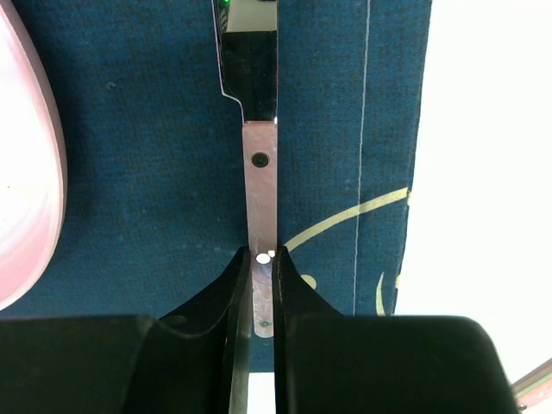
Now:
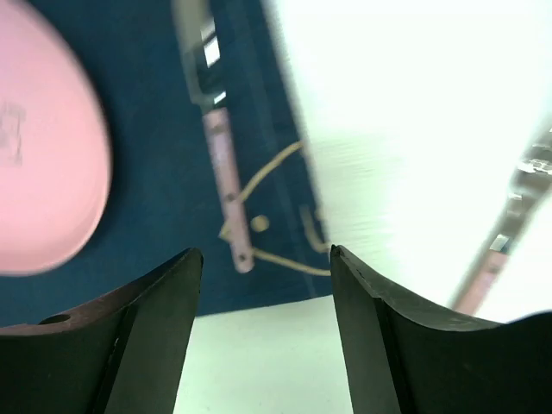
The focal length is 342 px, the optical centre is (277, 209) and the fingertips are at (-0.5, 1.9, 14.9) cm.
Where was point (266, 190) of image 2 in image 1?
[325, 246]
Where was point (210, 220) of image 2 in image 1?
[227, 268]
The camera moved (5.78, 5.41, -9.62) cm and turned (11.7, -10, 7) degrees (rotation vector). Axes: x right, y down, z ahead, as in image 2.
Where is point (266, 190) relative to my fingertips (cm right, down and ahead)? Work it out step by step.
Match in image 1: (325, 246)
Lens distortion: small
Without the rotation = (325, 246) rotated by (-11.7, 10, -7) degrees = (401, 312)
Parallax in x = 401 − 266 = 135 px
Pixels from centre = 401 − 277 = 124 px
Depth = (focal length × move right − pixels from centre × move ahead) ÷ parallax = (342 × 5.78 − 124 × (-9.62)) ÷ 135 = (1976.76 − (-1192.88)) ÷ 135 = 3169.64 ÷ 135 = 23.5 cm
Right of the camera = (x − centre x) × depth ÷ focal length = (266 − 277) × 23.5 ÷ 342 = -0.8 cm
Down from the camera = (y − centre y) × depth ÷ focal length = (190 − 209) × 23.5 ÷ 342 = -1.3 cm
Offset = (right, down, depth) − fingertips = (-0.8, -1.3, 23.5) − (-0.5, 1.9, 14.9) = (-0.3, -3.2, 8.6) cm
Between the fingers? no
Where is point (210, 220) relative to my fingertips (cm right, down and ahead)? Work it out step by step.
Match in image 1: (227, 268)
Lens distortion: small
Without the rotation = (227, 268) rotated by (-11.7, 10, -7) degrees = (298, 345)
Parallax in y = 345 − 220 = 125 px
Pixels from centre = 345 − 209 = 136 px
Depth = (focal length × move down − pixels from centre × move ahead) ÷ parallax = (342 × 5.41 − 136 × (-9.62)) ÷ 125 = (1850.22 − (-1308.32)) ÷ 125 = 3158.54 ÷ 125 = 25.3 cm
Right of the camera = (x − centre x) × depth ÷ focal length = (210 − 277) × 25.3 ÷ 342 = -5.0 cm
Down from the camera = (y − centre y) × depth ÷ focal length = (220 − 209) × 25.3 ÷ 342 = 0.8 cm
Offset = (right, down, depth) − fingertips = (-5.0, 0.8, 25.3) − (-0.5, 1.9, 14.9) = (-4.5, -1.1, 10.4) cm
Between the fingers? no
